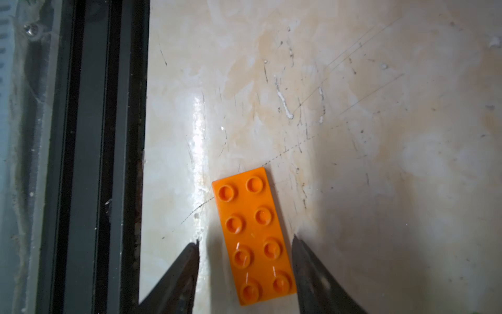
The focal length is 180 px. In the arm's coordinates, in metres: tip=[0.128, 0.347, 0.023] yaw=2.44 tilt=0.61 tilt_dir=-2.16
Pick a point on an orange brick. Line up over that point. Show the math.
Orange brick: pixel (254, 237)
Spot straight below the gripper: (246, 251)
Offset right in the image ≈ 0.004 m
Offset up in the image ≈ 0.007 m
Image right, in the arm's axes = (cos(yaw), sin(yaw)) = (cos(2.44), sin(2.44)) = (-0.764, 0.645)
Image up, in the arm's axes = (-sin(yaw), cos(yaw)) = (-0.645, -0.764)
Move = offset right * image right + offset up * image up = 0.004 * (-0.764, 0.645) + 0.007 * (-0.645, -0.764) = (-0.008, -0.003) m
New position = tip + move = (0.128, 0.347) + (-0.008, -0.003) = (0.120, 0.344) m
Distance to move = sqrt((-0.008)^2 + (-0.003)^2) = 0.009 m
Lined up before moving (within 0.02 m)? 0.009 < 0.02, so yes
